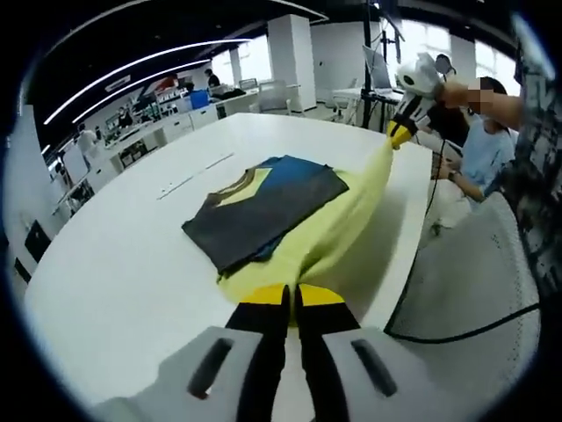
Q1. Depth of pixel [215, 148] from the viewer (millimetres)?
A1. Approximately 646 millimetres.

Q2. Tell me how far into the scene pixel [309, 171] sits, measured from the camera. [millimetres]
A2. Approximately 422 millimetres.

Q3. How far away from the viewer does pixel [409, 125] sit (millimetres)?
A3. Approximately 255 millimetres.

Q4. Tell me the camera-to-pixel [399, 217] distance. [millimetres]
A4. Approximately 307 millimetres.

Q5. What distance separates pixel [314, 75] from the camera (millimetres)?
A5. Approximately 3943 millimetres.

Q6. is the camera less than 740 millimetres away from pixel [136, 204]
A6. Yep.

